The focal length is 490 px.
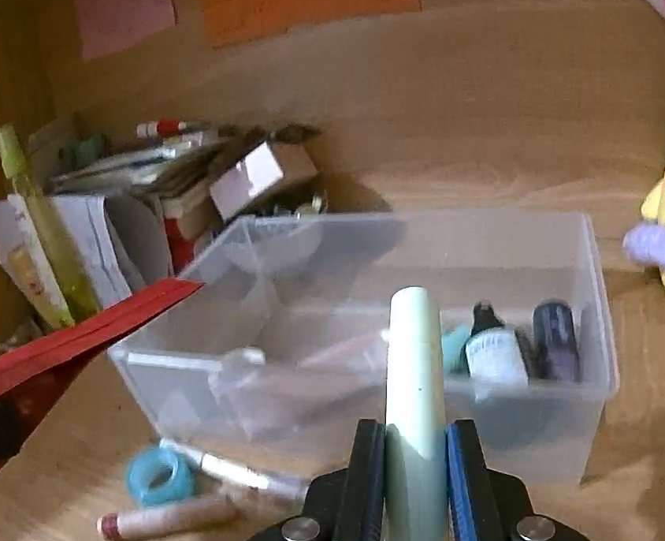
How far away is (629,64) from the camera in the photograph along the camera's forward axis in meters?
0.31

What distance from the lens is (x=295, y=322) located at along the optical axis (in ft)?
1.24

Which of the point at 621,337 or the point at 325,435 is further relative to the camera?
the point at 621,337

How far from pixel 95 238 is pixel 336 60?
0.831ft

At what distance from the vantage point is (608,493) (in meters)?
0.19

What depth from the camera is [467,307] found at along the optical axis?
343 millimetres

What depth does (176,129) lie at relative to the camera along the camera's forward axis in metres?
0.47

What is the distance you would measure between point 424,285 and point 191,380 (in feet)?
0.60

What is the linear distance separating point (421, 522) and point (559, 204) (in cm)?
36.2

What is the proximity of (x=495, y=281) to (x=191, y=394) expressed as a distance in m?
0.21

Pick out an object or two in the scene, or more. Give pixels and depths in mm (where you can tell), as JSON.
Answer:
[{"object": "pale green tube", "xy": [415, 424], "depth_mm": 114}, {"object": "clear bin", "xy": [592, 345]}]

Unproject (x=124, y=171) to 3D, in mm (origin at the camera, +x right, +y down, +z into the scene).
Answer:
(-181, -87, 389)

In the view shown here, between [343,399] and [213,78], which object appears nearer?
[343,399]

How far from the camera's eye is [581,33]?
312 millimetres

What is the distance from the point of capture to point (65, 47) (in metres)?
0.49

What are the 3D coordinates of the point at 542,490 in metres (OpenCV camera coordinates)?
(0.099, 0.106, 0.202)

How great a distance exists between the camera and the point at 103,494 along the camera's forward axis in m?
0.26
